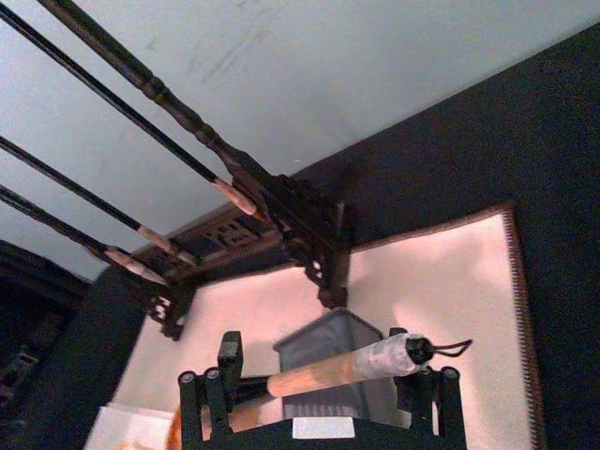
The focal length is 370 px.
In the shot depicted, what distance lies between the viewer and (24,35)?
7.56 inches

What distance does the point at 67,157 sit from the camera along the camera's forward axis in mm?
567

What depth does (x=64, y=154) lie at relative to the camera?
56.2cm

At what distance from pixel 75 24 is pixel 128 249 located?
2.245 ft

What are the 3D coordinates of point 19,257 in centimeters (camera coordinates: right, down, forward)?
(-69.7, 8.0, 91.5)

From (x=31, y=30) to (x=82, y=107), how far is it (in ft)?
1.040

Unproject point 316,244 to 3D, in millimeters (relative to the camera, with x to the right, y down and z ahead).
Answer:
(15, 15, 297)

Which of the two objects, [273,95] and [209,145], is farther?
[273,95]

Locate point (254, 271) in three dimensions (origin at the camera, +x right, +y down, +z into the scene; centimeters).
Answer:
(-4.9, 5.2, 41.9)

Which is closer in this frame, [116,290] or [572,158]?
[572,158]

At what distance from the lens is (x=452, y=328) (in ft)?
0.743

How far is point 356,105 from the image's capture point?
0.391 m

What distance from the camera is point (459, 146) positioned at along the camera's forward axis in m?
0.308

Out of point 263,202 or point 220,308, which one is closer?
point 263,202

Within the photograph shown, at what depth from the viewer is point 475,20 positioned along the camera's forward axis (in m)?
0.300

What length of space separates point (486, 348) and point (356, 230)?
0.158m

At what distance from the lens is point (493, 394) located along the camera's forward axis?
7.57 inches

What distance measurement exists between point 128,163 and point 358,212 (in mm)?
378

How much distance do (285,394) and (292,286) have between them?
0.152m

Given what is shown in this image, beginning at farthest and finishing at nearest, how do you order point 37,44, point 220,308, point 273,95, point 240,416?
point 220,308, point 273,95, point 240,416, point 37,44

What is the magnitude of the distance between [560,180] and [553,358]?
113 mm

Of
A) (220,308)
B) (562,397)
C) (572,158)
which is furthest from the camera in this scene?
(220,308)

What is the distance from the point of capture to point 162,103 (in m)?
0.222
